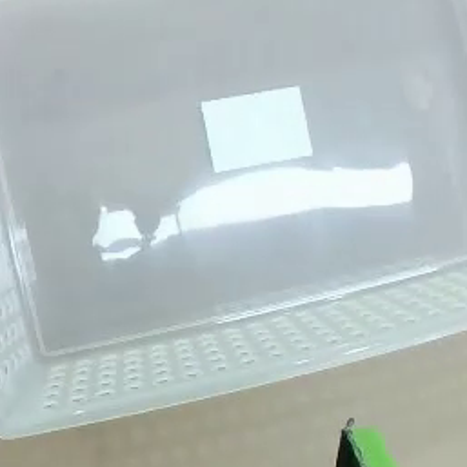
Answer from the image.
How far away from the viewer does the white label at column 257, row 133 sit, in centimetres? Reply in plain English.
From the viewpoint of this photo, the white label at column 257, row 133 is 31.6 centimetres away.

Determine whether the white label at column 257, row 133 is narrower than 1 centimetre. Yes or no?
no

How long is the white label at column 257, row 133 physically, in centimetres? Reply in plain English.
The maximum extent of the white label at column 257, row 133 is roughly 5.1 centimetres.

